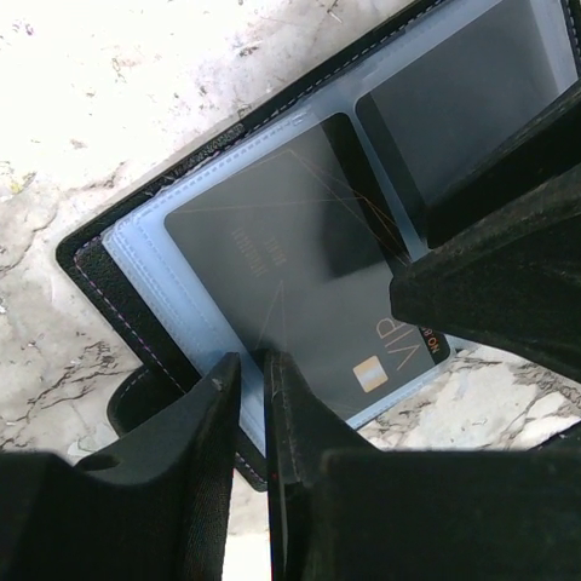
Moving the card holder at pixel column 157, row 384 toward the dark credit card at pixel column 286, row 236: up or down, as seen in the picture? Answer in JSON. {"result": "up"}
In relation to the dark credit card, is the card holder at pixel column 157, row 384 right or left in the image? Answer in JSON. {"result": "left"}
